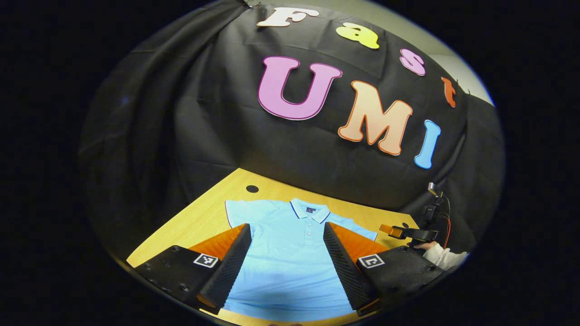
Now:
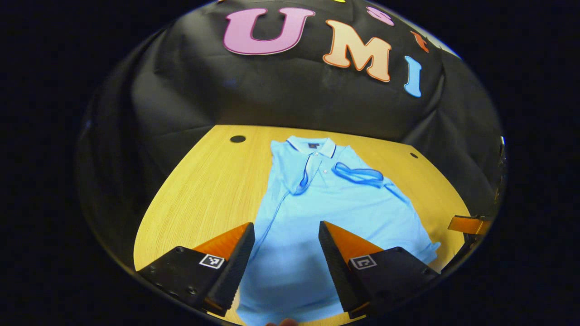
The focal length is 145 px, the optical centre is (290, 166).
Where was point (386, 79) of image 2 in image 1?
[396, 152]
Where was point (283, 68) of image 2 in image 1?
[303, 136]
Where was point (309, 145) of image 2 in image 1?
[307, 209]
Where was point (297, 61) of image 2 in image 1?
[316, 130]
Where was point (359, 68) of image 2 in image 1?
[370, 142]
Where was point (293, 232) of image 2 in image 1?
[261, 269]
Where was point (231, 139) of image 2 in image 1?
[247, 187]
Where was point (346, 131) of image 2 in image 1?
[346, 199]
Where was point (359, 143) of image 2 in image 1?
[353, 212]
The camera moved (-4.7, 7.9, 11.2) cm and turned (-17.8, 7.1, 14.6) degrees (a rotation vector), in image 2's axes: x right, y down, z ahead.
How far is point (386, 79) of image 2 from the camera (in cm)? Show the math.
Match in image 1: (396, 152)
Lens distortion: too large to triangulate
Depth by eye ≈ 40.8 cm
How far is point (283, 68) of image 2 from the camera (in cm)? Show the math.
Match in image 1: (303, 136)
Lens distortion: too large to triangulate
Depth by eye ≈ 39.4 cm
